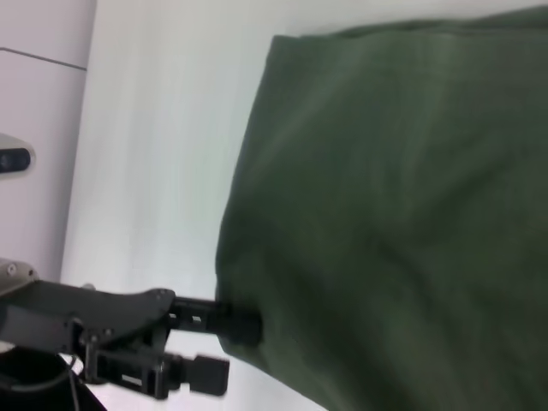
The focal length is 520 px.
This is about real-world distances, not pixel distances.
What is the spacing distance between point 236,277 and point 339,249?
0.108m

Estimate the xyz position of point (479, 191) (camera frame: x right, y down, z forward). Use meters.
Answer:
(0.099, -0.008, 0.259)

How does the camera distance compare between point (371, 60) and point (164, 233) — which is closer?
point (371, 60)

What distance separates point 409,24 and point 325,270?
6.23 inches

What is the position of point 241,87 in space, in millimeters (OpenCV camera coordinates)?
(-32, -101, 439)

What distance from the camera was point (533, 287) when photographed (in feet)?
0.773

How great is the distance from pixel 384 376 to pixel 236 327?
116 millimetres

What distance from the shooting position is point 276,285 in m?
0.372

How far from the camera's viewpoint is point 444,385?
267mm

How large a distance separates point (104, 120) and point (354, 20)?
1.438ft

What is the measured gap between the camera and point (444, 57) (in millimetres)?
284

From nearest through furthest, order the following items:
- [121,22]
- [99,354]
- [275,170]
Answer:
[99,354] < [275,170] < [121,22]

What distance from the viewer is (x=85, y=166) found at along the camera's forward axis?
724 millimetres

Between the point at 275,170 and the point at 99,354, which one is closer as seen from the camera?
the point at 99,354

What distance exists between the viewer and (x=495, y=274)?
9.83 inches

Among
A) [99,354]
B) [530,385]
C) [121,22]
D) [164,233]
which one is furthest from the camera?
[121,22]

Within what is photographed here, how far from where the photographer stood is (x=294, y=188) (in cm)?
36.6

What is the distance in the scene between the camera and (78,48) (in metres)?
0.755

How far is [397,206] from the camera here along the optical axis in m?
0.297

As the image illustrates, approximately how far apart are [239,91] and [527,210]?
268 millimetres

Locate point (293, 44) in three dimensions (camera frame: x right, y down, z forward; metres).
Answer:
(0.010, -0.120, 0.385)

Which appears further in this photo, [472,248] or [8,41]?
[8,41]

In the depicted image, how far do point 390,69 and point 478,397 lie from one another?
18.6cm
